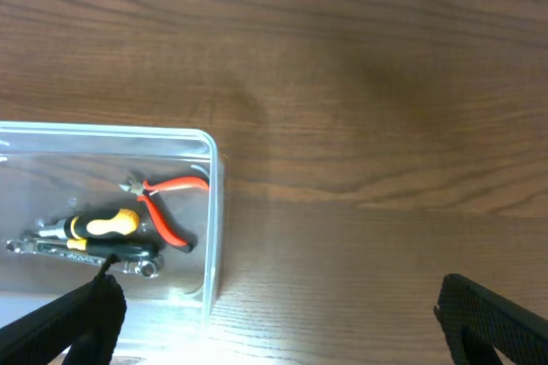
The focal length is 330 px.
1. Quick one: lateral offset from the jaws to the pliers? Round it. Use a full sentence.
The lateral offset of the pliers from the gripper fingertips is 16 cm to the left.
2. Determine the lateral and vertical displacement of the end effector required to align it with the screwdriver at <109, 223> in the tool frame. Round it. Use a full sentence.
Aligning the claw with the screwdriver at <109, 223> in the end effector's frame takes 18 cm to the left and 11 cm down.
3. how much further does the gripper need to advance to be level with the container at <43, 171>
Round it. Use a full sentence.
To be level with the container, the gripper must still advance 27 cm.
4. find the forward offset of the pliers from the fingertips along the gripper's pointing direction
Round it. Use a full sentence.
The fingertips would draw level with the pliers after a forward move of 26 cm.
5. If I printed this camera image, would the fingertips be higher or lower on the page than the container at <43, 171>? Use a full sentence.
In the camera image, the fingertips appear lower than the container at <43, 171>.
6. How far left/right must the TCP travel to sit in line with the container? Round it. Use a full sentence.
The arm's lateral step to align the jaws with the container is 27 cm to the left.
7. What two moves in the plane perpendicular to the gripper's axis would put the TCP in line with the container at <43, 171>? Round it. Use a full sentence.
To center the container at <43, 171> on the tool axis, the gripper moves 27 cm to the left and 7 cm down.
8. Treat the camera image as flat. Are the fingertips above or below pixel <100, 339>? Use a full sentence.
In the camera image, the fingertips are above pixel <100, 339>.
